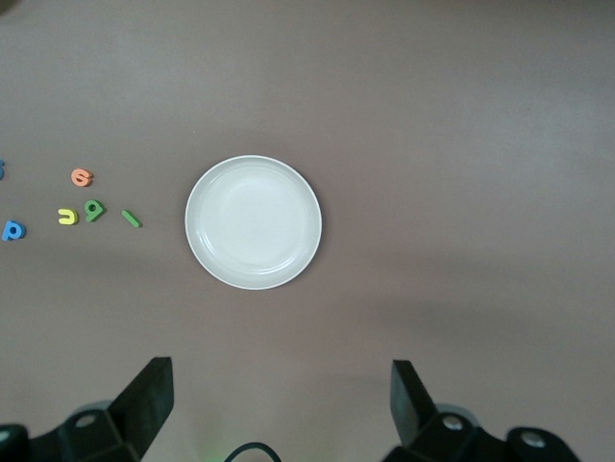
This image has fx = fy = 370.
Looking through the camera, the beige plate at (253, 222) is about 56.5 centimeters away.
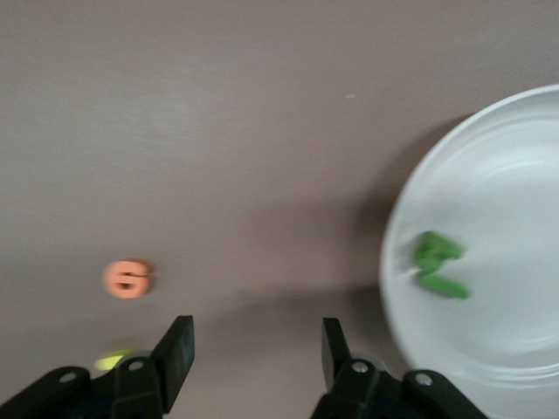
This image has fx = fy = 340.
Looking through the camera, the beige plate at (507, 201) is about 20.9 centimeters away.
